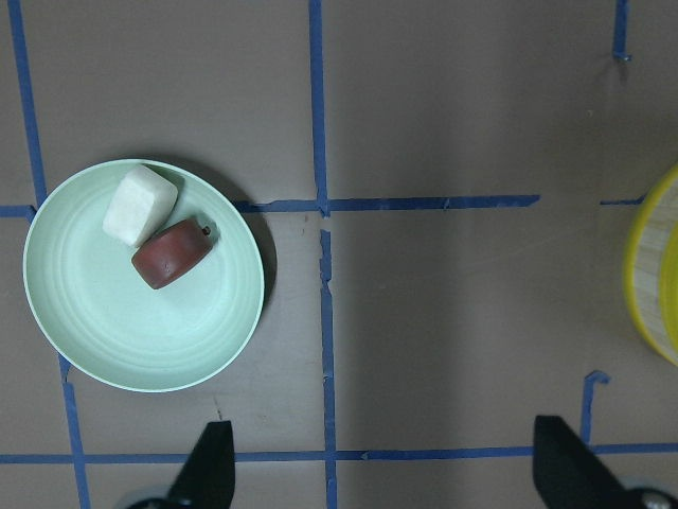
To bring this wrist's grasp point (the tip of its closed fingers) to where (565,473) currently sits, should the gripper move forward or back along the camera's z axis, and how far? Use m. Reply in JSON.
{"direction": "back", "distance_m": 0.034}

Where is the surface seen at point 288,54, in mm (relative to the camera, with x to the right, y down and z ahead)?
(-43, -164, 399)

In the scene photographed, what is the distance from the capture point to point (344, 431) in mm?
462

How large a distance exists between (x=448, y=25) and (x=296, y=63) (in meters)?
0.13

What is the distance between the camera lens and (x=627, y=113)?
1.336 feet

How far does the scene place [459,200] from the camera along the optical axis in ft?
1.38

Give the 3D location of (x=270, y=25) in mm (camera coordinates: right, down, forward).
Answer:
(-57, -185, 394)

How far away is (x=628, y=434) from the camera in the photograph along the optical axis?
1.520ft

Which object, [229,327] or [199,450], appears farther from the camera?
[229,327]

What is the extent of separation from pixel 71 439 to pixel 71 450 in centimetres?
1.1

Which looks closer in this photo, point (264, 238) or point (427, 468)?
point (264, 238)

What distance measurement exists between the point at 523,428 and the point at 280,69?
0.39 metres

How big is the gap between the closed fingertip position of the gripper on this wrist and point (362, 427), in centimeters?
31.9

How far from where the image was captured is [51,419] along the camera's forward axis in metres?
0.46

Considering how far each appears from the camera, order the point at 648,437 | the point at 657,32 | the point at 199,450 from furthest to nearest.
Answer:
1. the point at 648,437
2. the point at 657,32
3. the point at 199,450

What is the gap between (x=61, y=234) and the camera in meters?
0.41

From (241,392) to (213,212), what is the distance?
169 mm

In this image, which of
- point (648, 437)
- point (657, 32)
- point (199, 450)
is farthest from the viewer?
point (648, 437)

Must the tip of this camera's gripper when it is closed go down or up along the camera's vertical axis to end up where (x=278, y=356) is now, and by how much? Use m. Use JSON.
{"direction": "down", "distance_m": 0.034}

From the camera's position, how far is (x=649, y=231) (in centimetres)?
39.2

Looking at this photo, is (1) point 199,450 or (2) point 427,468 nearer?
(1) point 199,450

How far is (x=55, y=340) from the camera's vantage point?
418 millimetres

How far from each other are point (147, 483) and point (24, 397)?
140 millimetres

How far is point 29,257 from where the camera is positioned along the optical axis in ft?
1.32

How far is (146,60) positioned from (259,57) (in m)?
0.09

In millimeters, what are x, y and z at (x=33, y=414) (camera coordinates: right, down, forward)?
(-289, 148, 459)

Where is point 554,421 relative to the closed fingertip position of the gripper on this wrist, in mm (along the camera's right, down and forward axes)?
(49, -10, -19)
